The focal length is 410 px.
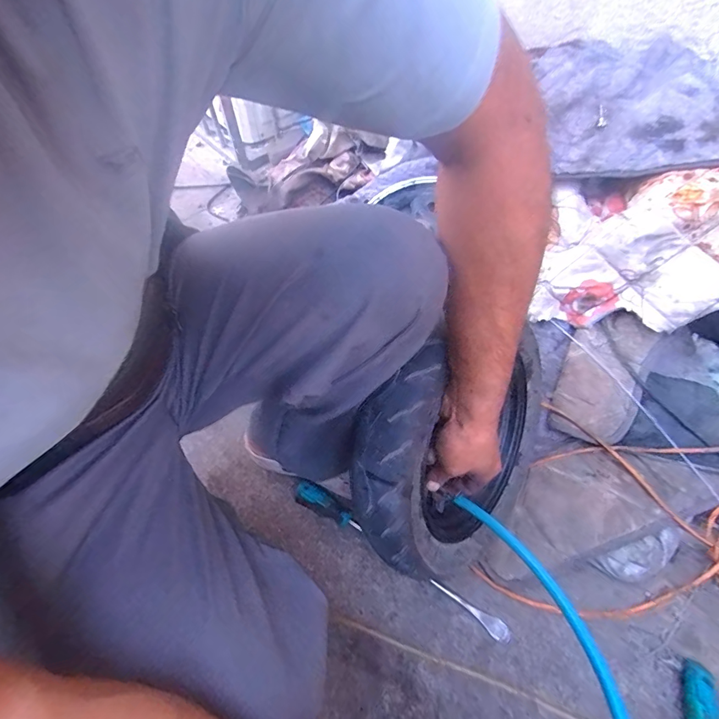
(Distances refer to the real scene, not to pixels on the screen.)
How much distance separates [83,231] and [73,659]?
27.6 cm

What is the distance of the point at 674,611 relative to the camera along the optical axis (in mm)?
575

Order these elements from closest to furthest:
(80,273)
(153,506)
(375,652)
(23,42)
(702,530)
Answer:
(23,42) < (80,273) < (153,506) < (375,652) < (702,530)

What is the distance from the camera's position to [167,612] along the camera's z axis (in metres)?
0.306

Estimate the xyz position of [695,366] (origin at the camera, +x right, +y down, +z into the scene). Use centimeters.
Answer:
(57.8, 1.2, 70.3)

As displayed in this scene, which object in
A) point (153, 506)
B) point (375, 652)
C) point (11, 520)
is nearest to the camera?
point (11, 520)

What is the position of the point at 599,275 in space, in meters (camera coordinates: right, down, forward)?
(0.408, -0.143, 0.695)

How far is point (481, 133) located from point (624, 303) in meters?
0.565

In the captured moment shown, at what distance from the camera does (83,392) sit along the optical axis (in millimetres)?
293

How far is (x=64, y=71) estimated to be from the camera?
165mm

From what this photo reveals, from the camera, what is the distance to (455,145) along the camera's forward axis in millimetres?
282

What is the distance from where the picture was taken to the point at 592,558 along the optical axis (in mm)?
602

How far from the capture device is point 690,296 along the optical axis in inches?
24.72

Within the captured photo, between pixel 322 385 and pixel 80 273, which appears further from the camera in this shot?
pixel 322 385

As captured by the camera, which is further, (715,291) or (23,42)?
(715,291)

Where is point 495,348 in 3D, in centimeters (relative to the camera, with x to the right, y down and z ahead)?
(11.8, -1.0, 35.6)

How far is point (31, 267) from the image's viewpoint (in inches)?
8.36

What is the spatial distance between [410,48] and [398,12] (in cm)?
1.6

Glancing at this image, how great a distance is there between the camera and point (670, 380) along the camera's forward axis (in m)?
0.689

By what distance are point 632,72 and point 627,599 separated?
0.909 meters

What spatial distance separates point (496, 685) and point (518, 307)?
20.11 inches

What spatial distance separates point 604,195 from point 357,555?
0.781 meters

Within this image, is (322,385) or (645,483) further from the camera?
(645,483)
